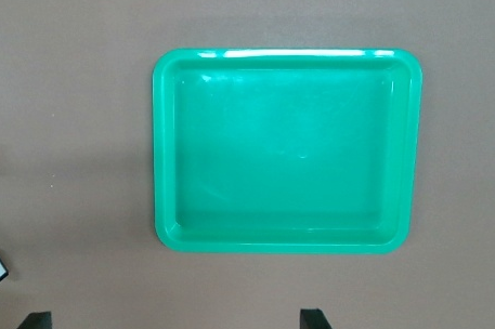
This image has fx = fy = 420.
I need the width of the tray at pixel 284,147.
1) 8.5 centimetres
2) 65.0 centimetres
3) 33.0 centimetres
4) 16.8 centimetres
3) 33.0 centimetres

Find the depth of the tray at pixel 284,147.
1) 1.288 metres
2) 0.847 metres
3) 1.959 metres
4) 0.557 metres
4) 0.557 metres

